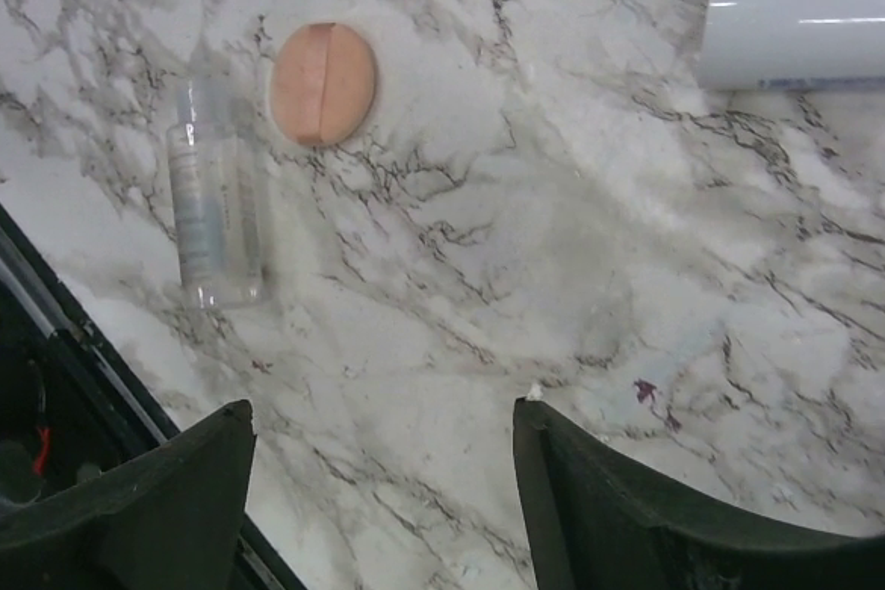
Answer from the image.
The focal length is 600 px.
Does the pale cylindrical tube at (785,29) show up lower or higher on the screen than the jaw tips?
higher
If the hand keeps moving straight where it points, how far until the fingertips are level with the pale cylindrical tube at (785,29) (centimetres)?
10.7
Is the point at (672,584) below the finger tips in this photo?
yes
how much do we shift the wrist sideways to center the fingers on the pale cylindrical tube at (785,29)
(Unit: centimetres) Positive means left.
-12.3
